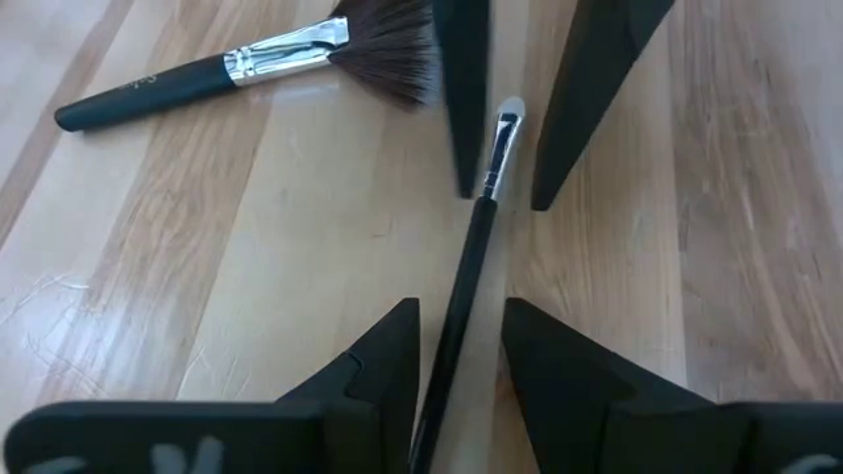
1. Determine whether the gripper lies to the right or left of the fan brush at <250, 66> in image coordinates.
Right
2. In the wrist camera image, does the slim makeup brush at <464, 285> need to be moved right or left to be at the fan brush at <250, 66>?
Left
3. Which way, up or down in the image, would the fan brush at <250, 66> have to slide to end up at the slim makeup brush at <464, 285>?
Down
